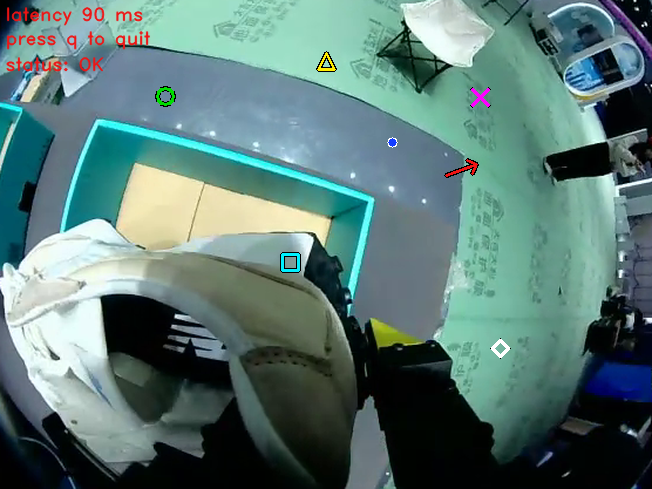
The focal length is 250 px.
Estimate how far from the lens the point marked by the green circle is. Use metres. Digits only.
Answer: 0.98
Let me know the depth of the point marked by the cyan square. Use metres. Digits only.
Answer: 0.12
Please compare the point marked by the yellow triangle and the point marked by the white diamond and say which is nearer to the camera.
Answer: point marked by the yellow triangle
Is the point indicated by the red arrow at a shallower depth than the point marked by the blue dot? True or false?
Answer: False
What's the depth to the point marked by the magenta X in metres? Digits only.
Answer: 1.61
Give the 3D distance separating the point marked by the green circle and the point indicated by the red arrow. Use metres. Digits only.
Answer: 2.09
